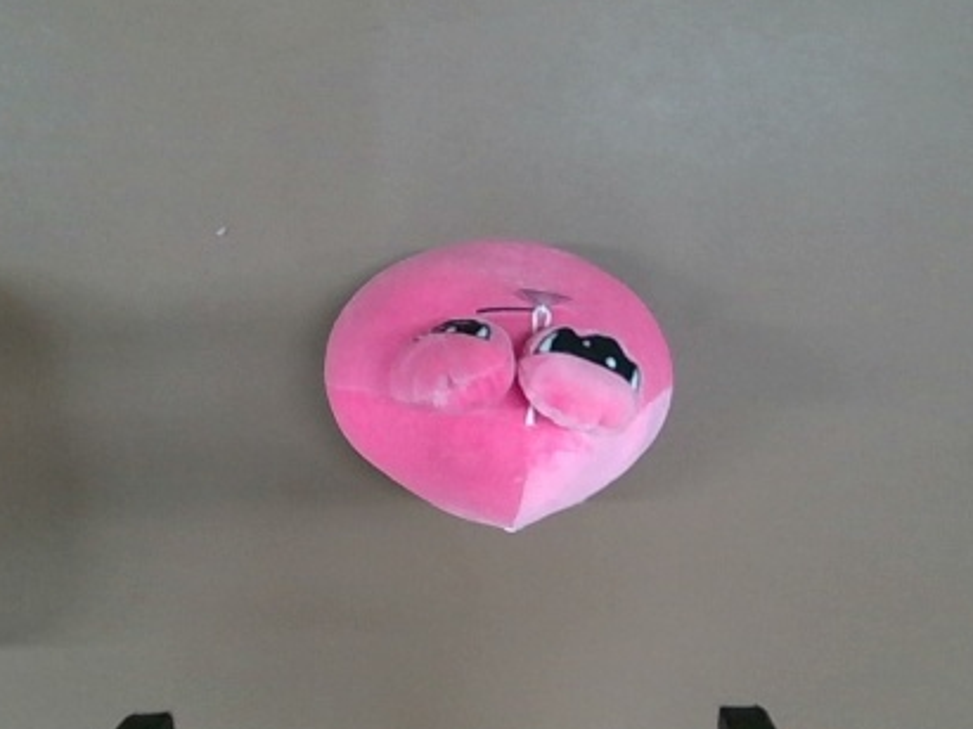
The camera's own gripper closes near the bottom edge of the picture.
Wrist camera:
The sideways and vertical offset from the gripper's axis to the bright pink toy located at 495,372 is 7 mm right and 41 mm up.
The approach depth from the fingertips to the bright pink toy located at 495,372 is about 228 mm.
